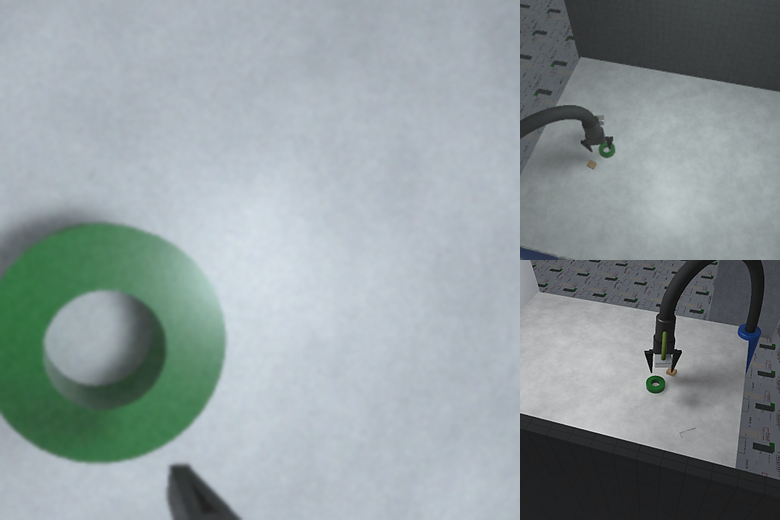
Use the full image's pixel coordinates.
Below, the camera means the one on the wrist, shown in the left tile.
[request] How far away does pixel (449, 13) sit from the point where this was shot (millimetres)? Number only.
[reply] 182
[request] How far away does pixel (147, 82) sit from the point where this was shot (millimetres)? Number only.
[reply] 138
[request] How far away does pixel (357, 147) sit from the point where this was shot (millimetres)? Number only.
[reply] 168
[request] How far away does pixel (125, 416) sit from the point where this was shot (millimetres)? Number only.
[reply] 126
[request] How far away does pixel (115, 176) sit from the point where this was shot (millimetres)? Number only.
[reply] 137
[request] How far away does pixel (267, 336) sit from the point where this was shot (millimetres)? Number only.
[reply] 161
